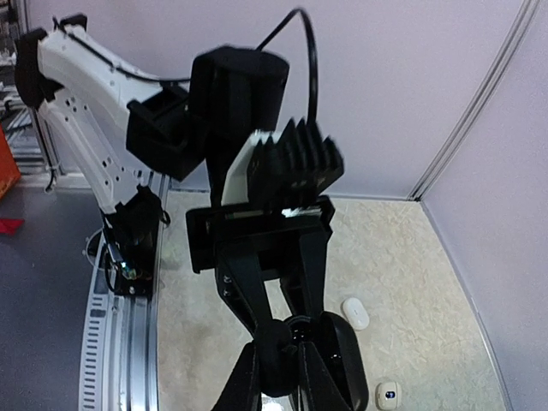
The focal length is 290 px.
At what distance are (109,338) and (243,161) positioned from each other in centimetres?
42.1

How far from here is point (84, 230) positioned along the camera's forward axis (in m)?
0.502

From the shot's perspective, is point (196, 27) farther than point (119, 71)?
Yes

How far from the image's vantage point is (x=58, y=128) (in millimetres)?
320

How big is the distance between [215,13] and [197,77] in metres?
0.310

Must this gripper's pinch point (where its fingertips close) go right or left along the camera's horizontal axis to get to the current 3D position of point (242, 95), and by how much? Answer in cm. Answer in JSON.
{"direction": "left", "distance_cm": 2.4}

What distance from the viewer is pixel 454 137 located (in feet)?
2.267

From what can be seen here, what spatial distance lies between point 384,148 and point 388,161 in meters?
0.053

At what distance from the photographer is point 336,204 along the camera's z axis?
0.722 metres

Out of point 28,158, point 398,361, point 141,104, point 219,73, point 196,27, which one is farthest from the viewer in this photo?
point 28,158

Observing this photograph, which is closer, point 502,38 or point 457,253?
point 502,38

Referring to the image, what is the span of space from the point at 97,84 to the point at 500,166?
798 millimetres

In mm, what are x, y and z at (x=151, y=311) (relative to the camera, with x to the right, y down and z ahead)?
(-208, 180, 441)

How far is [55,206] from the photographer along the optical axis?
1.692 ft

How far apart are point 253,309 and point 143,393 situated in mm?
352

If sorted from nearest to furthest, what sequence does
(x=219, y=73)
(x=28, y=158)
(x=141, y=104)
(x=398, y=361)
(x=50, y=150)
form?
(x=219, y=73) < (x=141, y=104) < (x=398, y=361) < (x=50, y=150) < (x=28, y=158)

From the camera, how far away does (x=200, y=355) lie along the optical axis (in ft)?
1.353

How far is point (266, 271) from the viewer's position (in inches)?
8.30

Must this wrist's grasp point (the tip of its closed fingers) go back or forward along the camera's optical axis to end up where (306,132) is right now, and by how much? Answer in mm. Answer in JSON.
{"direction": "forward", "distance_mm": 23}

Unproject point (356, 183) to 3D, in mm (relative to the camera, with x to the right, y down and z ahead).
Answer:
(226, -57, 790)

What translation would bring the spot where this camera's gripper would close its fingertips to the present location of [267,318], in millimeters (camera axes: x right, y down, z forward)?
(-5, 10, 60)

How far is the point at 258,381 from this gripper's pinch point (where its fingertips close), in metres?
0.018

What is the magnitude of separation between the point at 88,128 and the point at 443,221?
2.840ft

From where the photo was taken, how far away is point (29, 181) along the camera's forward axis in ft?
1.751

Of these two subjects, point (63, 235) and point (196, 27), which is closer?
point (196, 27)

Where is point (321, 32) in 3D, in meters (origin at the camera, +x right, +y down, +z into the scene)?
(0.084, -0.311, 0.465)

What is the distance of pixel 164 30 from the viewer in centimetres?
41.7
